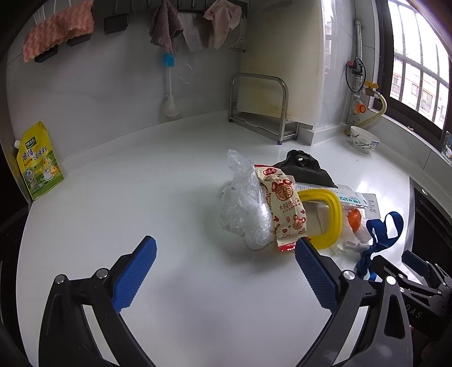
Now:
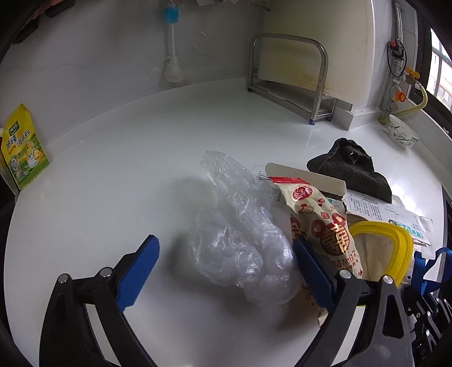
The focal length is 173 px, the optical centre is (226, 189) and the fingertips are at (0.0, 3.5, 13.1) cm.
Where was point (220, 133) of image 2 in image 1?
[208, 156]
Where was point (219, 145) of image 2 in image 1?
[207, 164]
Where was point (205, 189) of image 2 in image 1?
[197, 198]
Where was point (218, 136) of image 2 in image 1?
[207, 158]
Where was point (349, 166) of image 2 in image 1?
[298, 167]
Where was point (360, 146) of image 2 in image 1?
[307, 154]
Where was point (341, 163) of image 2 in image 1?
[291, 166]
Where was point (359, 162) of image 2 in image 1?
[307, 165]
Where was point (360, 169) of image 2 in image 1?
[307, 168]
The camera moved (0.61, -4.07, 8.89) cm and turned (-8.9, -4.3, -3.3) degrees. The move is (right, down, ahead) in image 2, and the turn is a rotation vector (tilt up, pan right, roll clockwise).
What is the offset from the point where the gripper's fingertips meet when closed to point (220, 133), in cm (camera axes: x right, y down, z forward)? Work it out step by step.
In image 1: (208, 156)
Lens distortion: small
With the camera's turn undone = (208, 156) rotated by (8.9, 4.3, 3.3) degrees = (223, 127)
Disparity in y = 127 - 133 = -6 px, too small to triangulate
Depth ≈ 25.5 cm
Right of the camera = (x - centre x) · depth / focal length = (220 - 226) · 25.5 / 173 = -0.9 cm
Down from the camera = (y - centre y) · depth / focal length = (133 - 189) · 25.5 / 173 = -8.3 cm
Offset = (right, down, depth) - fingertips = (-0.9, -8.3, 25.5) - (0.0, 3.5, 13.1) = (-0.9, -11.8, 12.4) cm
Between the fingers? no
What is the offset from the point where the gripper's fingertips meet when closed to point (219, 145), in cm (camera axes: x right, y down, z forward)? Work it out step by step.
In image 1: (207, 164)
Lens distortion: small
With the camera's turn undone = (207, 164) rotated by (8.9, 4.3, 3.3) degrees = (222, 135)
Disparity in y = 135 - 145 = -10 px
Pixels from centre = 135 - 189 = -54 px
Depth = (focal length · move down - pixels from centre · move ahead) / disparity = (173 · (-4.07) - (-54) · 8.89) / (-10) = (-704.11 - (-480.06)) / (-10) = -224.05 / (-10) = 22.4 cm
Right of the camera = (x - centre x) · depth / focal length = (219 - 226) · 22.4 / 173 = -0.9 cm
Down from the camera = (y - centre y) · depth / focal length = (145 - 189) · 22.4 / 173 = -5.7 cm
Offset = (right, down, depth) - fingertips = (-0.9, -5.7, 22.4) - (0.0, 3.5, 13.1) = (-0.9, -9.2, 9.3) cm
Between the fingers? no
